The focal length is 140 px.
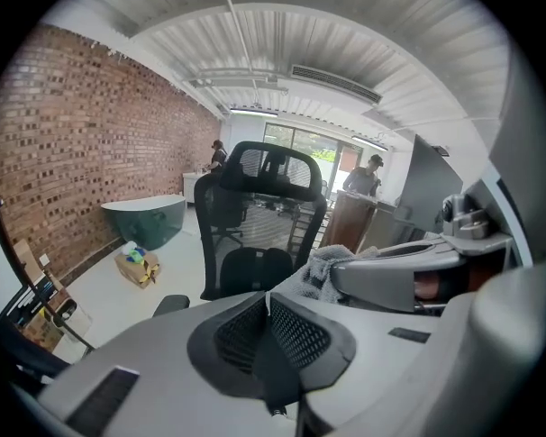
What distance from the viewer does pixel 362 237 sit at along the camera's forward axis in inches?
50.16

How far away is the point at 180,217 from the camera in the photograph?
1.788 m

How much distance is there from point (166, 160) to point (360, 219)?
292.5cm

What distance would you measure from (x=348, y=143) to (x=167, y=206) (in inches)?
191.93

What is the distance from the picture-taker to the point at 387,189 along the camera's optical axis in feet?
11.419

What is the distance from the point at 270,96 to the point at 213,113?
5.000 feet

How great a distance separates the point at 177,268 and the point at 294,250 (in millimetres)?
1350

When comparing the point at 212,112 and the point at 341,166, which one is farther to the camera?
the point at 341,166

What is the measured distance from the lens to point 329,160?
395.4 centimetres

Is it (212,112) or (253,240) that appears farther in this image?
(212,112)

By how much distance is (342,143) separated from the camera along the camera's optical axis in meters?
3.724

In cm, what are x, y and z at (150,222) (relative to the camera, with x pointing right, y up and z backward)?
(-131.2, -3.2, -115.0)

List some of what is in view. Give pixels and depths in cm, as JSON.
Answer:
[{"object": "chair", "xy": [265, 218], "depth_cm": 48.9}]

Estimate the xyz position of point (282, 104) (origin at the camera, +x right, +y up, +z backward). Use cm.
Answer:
(24.8, 279.5, -278.6)

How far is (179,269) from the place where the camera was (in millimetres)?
1209

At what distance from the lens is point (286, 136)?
3.751 meters

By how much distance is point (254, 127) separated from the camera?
3.548m

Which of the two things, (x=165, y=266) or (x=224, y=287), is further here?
(x=165, y=266)
